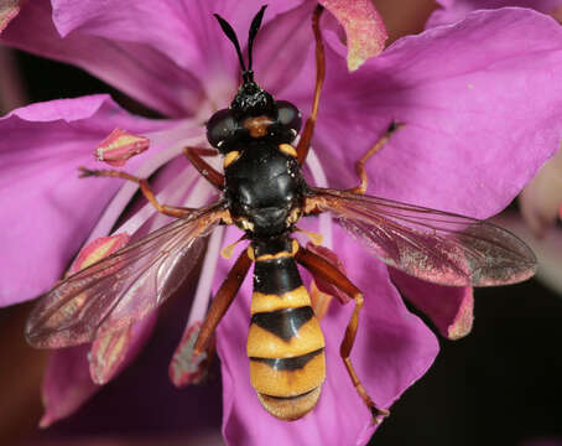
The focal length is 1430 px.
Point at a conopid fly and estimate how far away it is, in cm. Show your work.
Position in the image: (271, 248)
Opposite edges: (41, 300), (520, 240)
Size in the image = sqrt((520 - 41)**2 + (300 - 240)**2) = 483 px
Physical size ~ 1.8 cm
Depth = focal length * physical size / size in the image = 1430 * 1.8 / 483 = 5.3 cm
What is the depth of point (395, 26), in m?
0.063
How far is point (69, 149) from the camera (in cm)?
5.8
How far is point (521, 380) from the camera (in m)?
0.072
